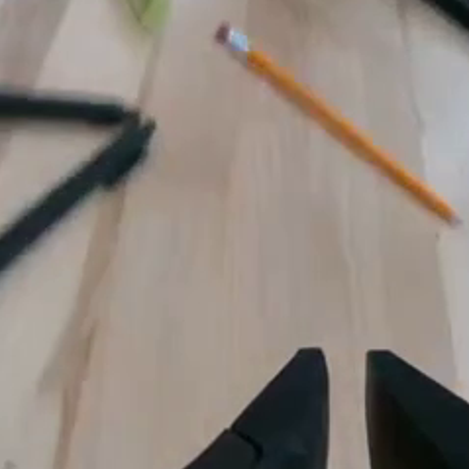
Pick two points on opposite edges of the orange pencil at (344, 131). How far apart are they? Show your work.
Actual size ~ 18.5 cm
Opposite edges: (218, 28), (455, 222)
Apparent size = sqrt((455 - 218)**2 + (222 - 28)**2) = 306 px
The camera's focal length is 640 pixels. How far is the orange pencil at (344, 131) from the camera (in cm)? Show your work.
Distance from the camera = focal length * actual size / apparent size = 640 * 18.5 / 306 = 38.7 cm
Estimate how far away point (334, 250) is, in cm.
31.8
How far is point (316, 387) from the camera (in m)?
0.088
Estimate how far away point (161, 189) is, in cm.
27.0
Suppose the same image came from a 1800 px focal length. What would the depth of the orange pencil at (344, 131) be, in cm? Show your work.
Distance from the camera = focal length * actual size / apparent size = 1800 * 18.5 / 306 = 108.8 cm
